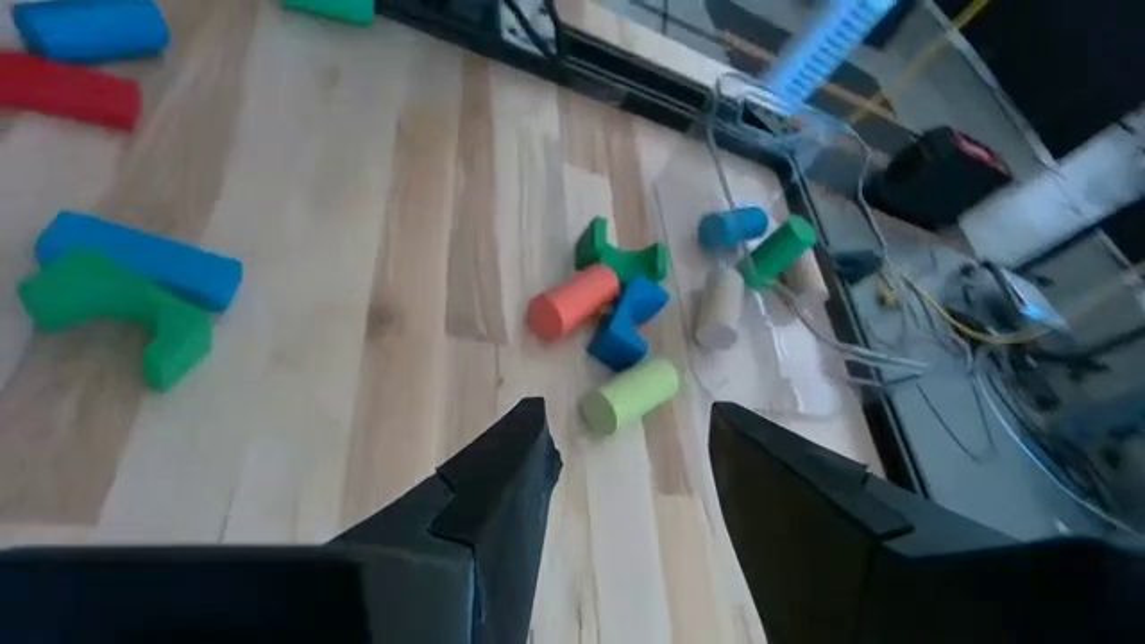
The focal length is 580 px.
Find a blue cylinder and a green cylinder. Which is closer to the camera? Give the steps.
Blue cylinder: pixel (729, 226), depth ≈ 48.3 cm
Green cylinder: pixel (646, 385), depth ≈ 35.6 cm
Comparison: 35.6 < 48.3
Closer to the camera: green cylinder
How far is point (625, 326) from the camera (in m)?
0.371
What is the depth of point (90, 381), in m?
0.245
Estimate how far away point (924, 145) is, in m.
2.607
